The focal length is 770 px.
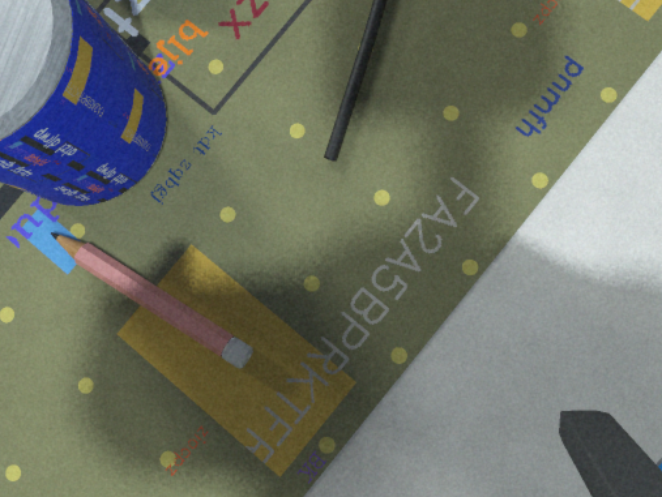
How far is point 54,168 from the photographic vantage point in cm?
26.9

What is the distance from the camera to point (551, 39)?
32.7cm

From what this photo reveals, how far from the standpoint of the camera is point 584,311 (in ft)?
1.03

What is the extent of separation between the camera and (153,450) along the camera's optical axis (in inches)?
12.65

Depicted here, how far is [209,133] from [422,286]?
4.45 inches

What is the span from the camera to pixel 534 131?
0.32 m

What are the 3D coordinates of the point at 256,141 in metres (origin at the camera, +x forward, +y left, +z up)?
(0.332, 0.032, 0.046)

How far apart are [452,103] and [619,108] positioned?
2.75 inches

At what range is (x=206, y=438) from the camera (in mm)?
320

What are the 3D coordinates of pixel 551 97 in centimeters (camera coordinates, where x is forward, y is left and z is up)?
(32.5, -9.4, 6.4)

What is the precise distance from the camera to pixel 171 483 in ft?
1.05

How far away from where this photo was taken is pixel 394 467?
314 millimetres

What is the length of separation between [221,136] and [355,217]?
0.07m
